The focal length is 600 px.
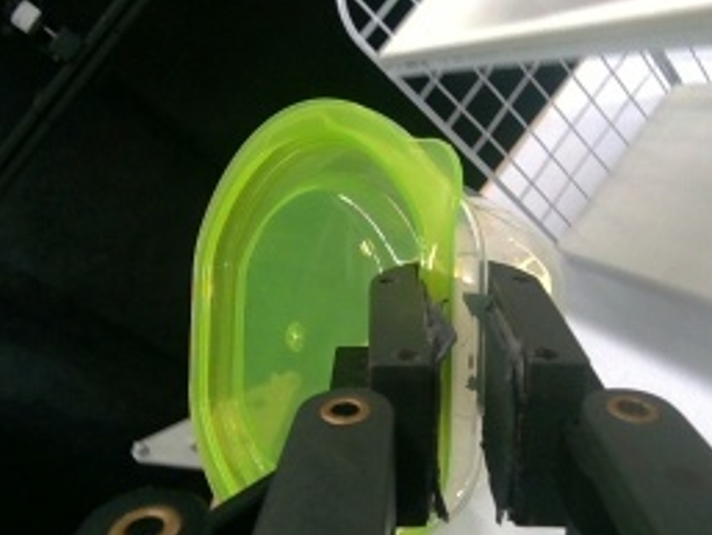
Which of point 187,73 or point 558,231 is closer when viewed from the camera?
point 558,231

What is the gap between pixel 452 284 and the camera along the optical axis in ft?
0.367

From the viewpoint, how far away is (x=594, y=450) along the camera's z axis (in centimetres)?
6.5

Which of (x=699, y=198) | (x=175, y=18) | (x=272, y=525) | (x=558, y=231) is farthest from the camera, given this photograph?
(x=175, y=18)

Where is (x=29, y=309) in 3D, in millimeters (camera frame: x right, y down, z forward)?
(-597, 77, 1144)

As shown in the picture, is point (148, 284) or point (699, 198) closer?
point (699, 198)

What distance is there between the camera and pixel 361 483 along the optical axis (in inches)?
2.42

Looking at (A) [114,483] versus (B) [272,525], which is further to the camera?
(A) [114,483]

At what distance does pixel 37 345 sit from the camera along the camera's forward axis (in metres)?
1.164

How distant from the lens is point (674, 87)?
429 mm

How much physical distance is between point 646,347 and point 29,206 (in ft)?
3.531

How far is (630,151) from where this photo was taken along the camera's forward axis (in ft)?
1.392

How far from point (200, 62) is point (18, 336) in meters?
0.611

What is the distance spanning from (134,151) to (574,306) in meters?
0.973

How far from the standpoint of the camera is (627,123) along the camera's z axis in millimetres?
464

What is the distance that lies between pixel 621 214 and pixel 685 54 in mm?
151

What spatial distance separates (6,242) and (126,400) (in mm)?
373

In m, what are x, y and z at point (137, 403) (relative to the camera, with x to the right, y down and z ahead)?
(-0.440, 0.276, 1.246)

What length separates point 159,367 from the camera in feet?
4.093

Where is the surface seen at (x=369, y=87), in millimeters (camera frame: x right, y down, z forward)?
(32, -382, 1288)

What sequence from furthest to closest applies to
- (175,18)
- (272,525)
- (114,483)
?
1. (114,483)
2. (175,18)
3. (272,525)

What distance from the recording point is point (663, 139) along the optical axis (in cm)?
40.5

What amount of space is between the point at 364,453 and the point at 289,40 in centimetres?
123.8
